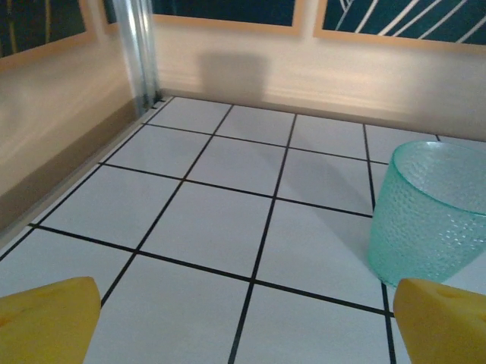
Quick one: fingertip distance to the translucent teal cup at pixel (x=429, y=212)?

133mm

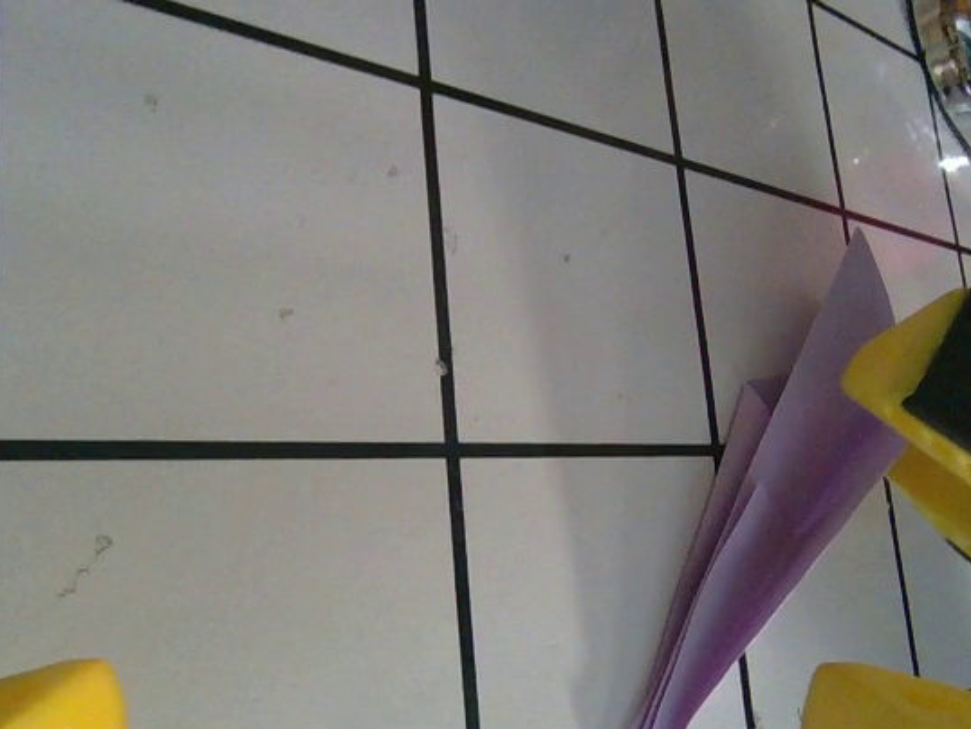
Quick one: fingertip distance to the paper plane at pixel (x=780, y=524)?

172mm

